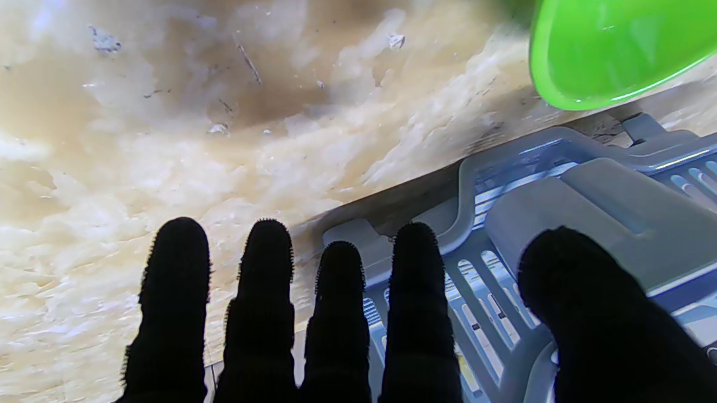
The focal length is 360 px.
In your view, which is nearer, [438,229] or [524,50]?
[524,50]

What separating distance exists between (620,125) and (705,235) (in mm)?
201

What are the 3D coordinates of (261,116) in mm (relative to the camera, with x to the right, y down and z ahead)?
(-51, -44, 187)

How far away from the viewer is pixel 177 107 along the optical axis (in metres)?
0.164

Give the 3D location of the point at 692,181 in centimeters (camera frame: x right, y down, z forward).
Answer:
(28.0, -1.7, 31.7)

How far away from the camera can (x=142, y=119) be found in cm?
16.2

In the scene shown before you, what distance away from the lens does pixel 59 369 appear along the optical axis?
0.347 m

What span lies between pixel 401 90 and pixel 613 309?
170 millimetres

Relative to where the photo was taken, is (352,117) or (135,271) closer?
(352,117)

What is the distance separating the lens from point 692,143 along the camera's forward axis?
319mm

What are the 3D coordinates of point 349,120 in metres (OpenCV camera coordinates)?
(-0.006, -0.048, 0.217)

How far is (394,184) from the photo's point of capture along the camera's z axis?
297 mm

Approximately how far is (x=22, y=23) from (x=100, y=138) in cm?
5.5

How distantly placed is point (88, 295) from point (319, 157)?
20.9 cm

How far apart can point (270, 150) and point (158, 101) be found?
67mm

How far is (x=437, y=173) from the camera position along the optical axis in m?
0.311

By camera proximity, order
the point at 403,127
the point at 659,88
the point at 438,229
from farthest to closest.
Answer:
the point at 659,88 → the point at 438,229 → the point at 403,127

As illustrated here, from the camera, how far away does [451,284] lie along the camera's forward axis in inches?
10.27

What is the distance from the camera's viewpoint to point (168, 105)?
16.1cm

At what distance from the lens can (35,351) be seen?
298 millimetres

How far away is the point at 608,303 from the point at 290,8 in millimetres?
146

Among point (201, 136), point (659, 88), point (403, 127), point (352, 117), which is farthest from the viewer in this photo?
point (659, 88)

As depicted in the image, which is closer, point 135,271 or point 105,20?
point 105,20
